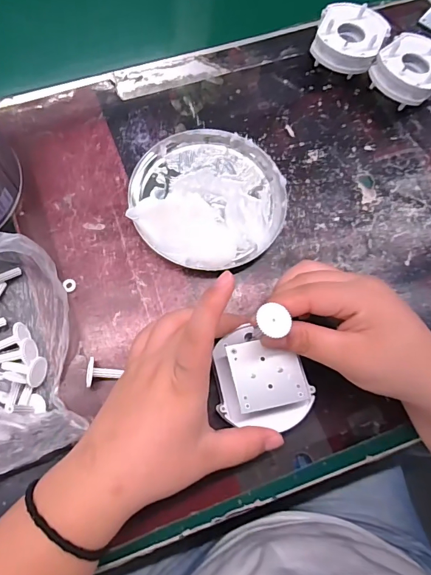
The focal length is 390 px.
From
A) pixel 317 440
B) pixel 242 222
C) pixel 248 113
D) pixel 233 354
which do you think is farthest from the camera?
pixel 248 113

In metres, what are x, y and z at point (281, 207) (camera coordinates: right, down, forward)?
(0.053, -0.069, 0.334)

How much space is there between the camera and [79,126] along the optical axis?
1.105 feet

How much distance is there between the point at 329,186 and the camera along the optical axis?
13.84 inches

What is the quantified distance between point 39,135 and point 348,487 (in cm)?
50.2

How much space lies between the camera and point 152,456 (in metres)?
0.211

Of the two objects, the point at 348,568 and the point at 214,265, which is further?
the point at 348,568

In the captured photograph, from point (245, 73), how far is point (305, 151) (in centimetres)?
10.2

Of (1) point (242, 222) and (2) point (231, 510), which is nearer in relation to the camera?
(2) point (231, 510)

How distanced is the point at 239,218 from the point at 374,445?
194 millimetres

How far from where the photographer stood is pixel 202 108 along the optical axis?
0.360 m

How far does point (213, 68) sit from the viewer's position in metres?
0.376

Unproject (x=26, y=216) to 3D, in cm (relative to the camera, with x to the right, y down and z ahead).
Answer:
(-15.9, -6.1, 30.6)

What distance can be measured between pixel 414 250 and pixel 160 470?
26.6 centimetres

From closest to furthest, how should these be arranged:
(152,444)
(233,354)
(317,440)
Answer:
(152,444), (233,354), (317,440)

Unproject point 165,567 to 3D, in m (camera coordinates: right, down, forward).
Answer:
(-0.054, 0.285, 0.407)

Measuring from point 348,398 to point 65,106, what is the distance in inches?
13.60

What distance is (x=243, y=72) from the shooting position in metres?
0.379

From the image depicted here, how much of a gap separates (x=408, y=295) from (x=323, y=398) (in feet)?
0.364

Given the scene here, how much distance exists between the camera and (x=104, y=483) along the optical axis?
204mm

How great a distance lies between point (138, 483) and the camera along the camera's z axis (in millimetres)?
208

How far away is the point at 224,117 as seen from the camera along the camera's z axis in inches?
14.14

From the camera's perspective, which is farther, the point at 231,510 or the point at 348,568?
the point at 348,568
